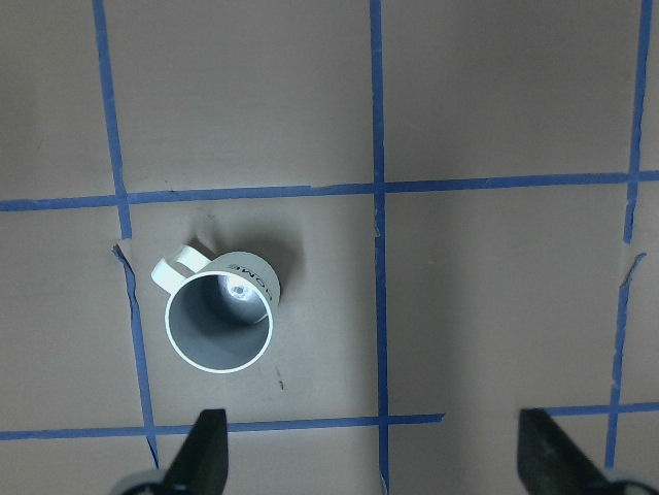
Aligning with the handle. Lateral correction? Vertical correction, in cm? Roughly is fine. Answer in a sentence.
For a straight-on approach to the handle, shift the end effector 15 centimeters left and 1 centimeter up.
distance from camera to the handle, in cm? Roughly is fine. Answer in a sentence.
The depth of the handle is 38 centimeters.
